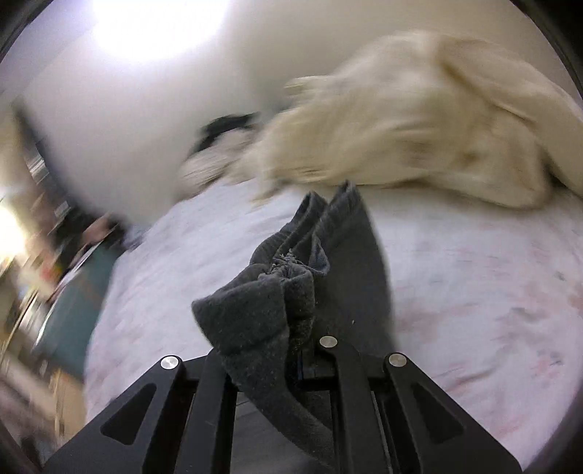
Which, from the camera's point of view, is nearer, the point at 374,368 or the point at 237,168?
the point at 374,368

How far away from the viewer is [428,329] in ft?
0.725

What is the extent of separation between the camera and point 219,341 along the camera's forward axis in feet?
0.230

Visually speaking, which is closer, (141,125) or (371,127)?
(371,127)

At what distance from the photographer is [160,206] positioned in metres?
1.460

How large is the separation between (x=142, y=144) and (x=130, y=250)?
0.740 m

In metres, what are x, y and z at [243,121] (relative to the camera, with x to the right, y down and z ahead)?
(-0.269, -0.826, 1.370)

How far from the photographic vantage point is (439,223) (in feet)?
1.075

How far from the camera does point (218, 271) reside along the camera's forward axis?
1.807 ft

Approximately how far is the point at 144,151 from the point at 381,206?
5.071 feet

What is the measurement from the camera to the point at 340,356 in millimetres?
72

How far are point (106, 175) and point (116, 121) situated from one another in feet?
1.295

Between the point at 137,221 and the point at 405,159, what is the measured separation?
1.684m

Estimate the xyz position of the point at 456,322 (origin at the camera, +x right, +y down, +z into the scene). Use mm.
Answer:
(215, 100, 202)

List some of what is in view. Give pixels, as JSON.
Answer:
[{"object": "bunched leg cuffs", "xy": [273, 303]}]

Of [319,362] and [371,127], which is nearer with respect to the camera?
[319,362]

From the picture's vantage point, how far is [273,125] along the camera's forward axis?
2.482 feet

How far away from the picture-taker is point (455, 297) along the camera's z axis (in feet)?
0.743
